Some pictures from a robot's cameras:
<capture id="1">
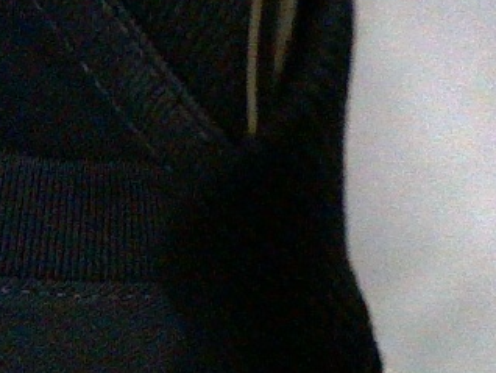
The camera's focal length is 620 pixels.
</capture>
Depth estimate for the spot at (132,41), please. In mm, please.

81

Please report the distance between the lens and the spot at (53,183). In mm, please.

91

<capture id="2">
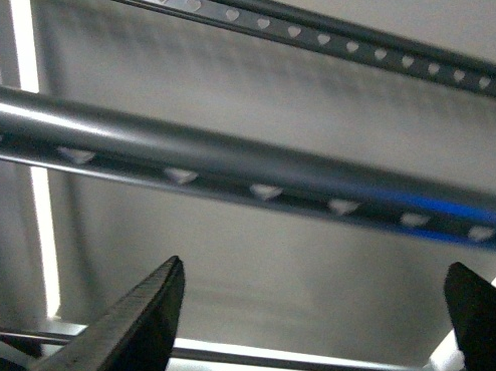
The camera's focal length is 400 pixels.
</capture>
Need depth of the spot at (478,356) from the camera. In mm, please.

81

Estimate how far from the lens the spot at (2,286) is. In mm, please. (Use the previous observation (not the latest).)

88

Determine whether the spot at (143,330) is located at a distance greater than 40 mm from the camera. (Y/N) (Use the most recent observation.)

Y

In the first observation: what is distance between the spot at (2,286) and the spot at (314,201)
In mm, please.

47

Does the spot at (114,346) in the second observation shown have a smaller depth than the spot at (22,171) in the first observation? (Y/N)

Y

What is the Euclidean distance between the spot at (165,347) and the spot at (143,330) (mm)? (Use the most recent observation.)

15

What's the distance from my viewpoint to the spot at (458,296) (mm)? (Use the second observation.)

90

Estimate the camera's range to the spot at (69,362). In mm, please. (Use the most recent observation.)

64

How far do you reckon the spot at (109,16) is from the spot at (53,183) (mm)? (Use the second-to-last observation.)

26

